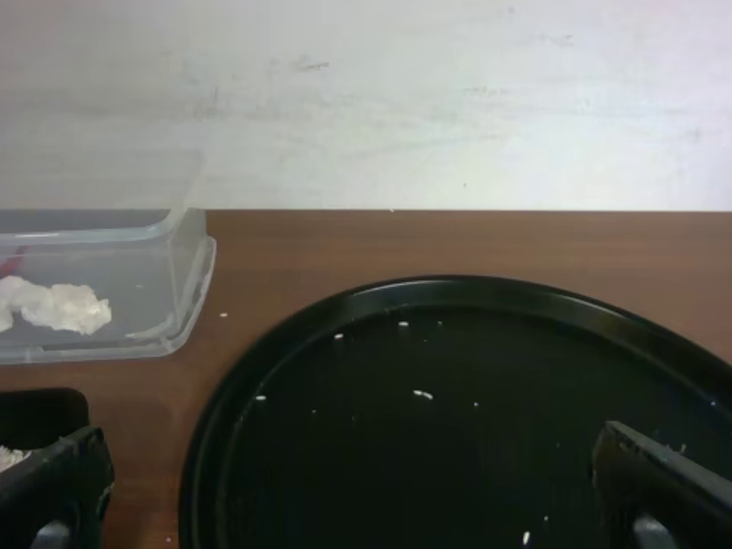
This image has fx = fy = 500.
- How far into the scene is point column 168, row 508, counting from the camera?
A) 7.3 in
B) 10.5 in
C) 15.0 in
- B
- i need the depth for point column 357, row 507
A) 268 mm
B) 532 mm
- A
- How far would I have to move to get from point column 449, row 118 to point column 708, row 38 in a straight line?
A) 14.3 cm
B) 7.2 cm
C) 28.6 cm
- C
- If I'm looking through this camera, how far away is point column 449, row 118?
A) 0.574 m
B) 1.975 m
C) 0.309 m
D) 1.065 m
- A
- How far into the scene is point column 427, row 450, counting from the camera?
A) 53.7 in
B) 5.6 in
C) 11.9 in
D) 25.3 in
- C
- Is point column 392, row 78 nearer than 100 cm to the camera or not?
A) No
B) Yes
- B
